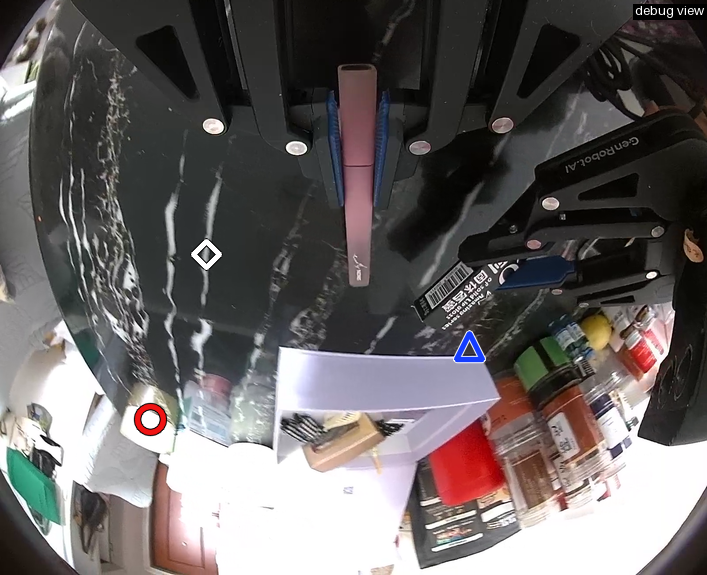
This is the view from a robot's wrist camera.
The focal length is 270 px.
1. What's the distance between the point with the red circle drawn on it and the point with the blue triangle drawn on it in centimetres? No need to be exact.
48
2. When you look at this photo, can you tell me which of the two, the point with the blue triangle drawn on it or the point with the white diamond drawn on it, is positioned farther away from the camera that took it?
point with the blue triangle drawn on it
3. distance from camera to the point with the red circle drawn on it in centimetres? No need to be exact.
29
